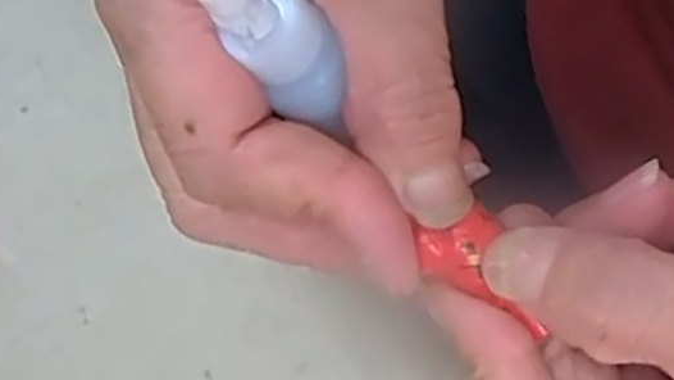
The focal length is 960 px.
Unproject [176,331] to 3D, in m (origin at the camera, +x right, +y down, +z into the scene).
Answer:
(-0.042, 0.037, 0.261)

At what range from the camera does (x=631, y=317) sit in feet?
0.55

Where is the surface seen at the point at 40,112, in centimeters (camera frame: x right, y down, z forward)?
(-8.2, -2.2, 27.9)

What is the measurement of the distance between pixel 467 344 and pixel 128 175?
12.2 cm

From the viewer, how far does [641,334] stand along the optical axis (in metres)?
0.17

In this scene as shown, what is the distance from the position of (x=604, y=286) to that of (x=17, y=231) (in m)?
0.17

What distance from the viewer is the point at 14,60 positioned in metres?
0.28

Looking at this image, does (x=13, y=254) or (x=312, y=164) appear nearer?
(x=312, y=164)

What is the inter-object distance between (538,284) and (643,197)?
35 mm

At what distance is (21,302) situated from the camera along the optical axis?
270mm

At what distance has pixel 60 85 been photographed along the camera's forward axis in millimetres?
279

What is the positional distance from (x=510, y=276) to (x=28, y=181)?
152mm

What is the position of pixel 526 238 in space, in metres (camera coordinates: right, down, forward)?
(0.037, 0.009, 0.185)

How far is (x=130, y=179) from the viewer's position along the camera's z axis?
27.0 cm

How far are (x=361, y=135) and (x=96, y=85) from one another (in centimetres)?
11.9

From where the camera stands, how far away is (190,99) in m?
0.17

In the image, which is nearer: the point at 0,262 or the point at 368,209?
the point at 368,209

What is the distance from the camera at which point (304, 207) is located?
0.18m

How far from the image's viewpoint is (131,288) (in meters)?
0.27

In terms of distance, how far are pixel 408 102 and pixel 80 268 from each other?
5.00 inches
